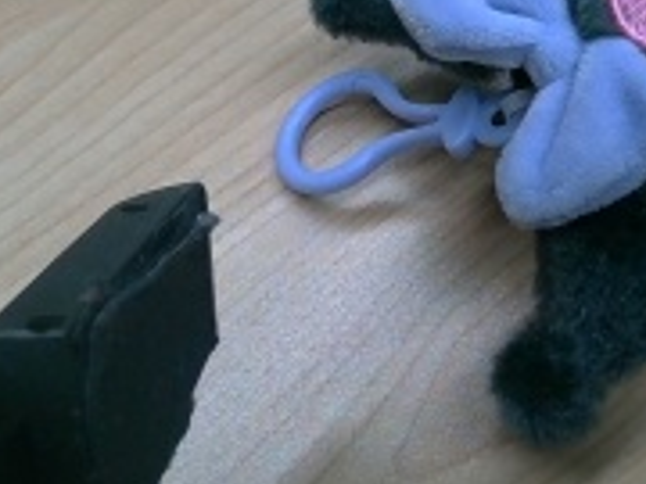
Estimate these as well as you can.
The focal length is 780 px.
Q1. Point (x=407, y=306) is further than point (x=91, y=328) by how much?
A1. 6.3 cm

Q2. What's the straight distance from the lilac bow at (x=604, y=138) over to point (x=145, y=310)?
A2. 6.3 cm

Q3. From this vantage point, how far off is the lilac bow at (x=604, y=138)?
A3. 10.3 cm

